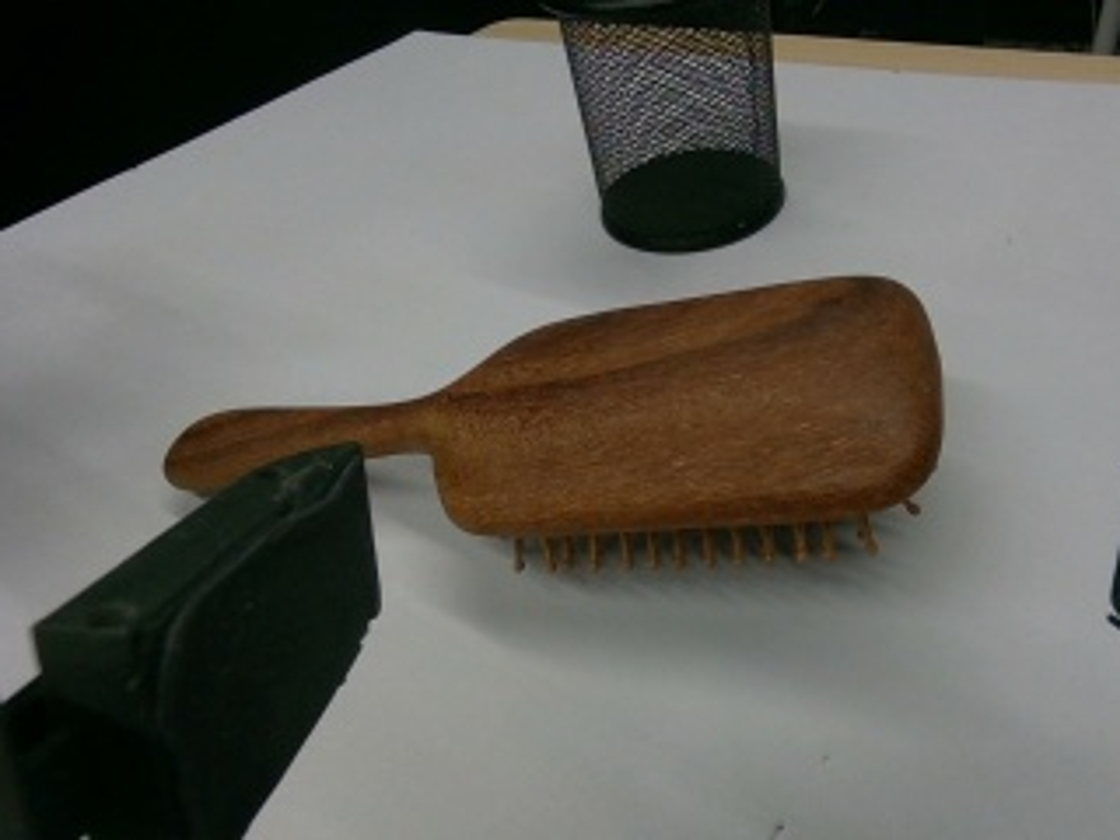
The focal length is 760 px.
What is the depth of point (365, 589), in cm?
8.1
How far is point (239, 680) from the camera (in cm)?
6.2
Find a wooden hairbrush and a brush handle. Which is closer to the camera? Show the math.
Wooden hairbrush: at (677, 428), depth ≈ 17.6 cm
Brush handle: at (236, 442), depth ≈ 23.0 cm
Depths: 17.6 < 23.0
Closer: wooden hairbrush
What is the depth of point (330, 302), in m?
0.33
